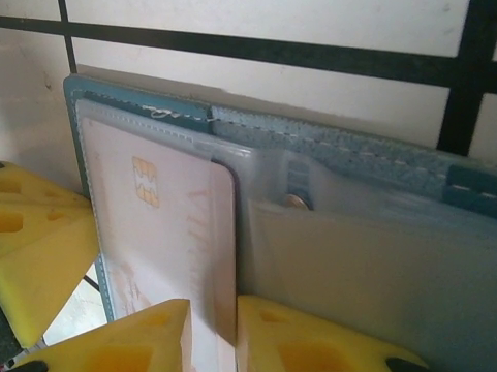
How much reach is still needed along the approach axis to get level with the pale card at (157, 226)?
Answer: 17 mm
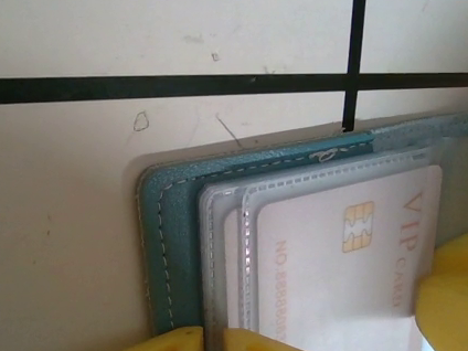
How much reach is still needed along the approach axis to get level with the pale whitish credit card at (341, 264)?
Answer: 14 mm
